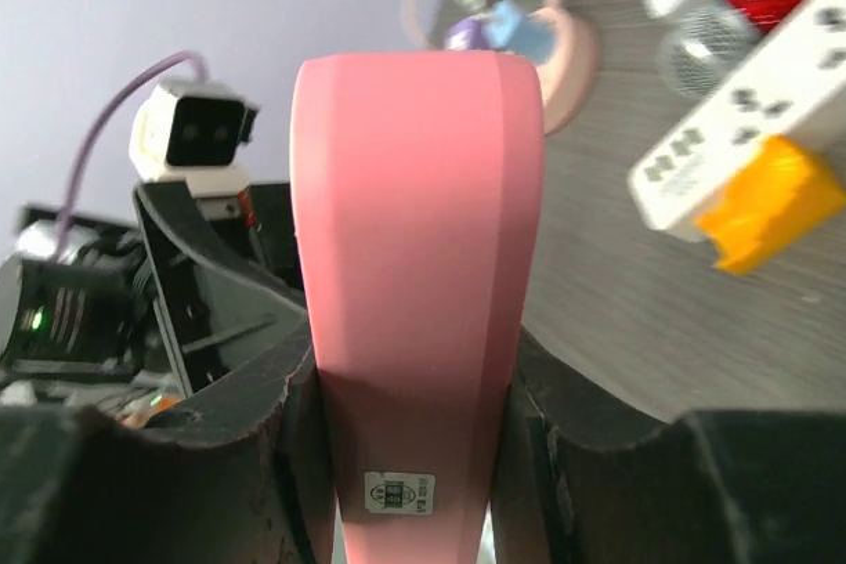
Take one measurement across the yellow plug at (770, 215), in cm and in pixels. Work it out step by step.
True size ≈ 4.3 cm
Opposite edges: (740, 172), (791, 243)
Size in pixels = √((791 - 740)² + (243 - 172)²) = 87 px
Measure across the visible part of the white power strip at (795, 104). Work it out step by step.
True size ≈ 5.6 cm
Opposite edges: (754, 53), (827, 144)
Size in pixels = √((827 - 754)² + (144 - 53)²) = 117 px
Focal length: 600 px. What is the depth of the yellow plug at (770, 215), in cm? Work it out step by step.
Distance from the camera = focal length · true size / size in pixels = 600 · 4.3 / 87 = 29.7 cm
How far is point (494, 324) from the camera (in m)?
0.09
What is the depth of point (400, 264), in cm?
8.1
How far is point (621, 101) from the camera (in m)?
0.43
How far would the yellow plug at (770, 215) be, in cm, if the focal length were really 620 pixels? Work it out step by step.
Distance from the camera = focal length · true size / size in pixels = 620 · 4.3 / 87 = 30.6 cm
